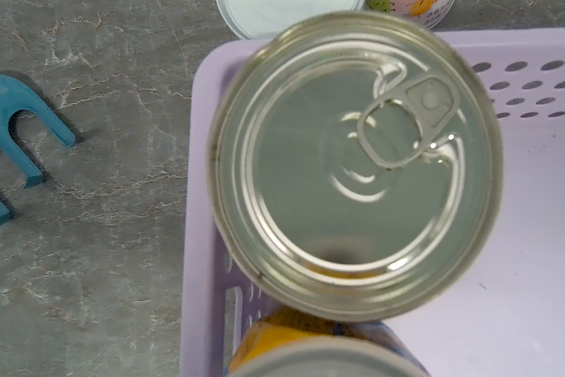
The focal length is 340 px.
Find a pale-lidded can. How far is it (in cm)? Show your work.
Position in the image: (356, 166)
Opposite edges: (354, 12), (354, 321)
Size in the image = 321 − 12 = 309 px
Real size ≈ 7.9 cm
Distance from the camera = focal length × real size ÷ size in the image = 340 × 7.9 ÷ 309 = 8.7 cm
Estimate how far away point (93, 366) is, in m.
0.211
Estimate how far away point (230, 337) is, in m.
0.141
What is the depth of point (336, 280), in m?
0.092
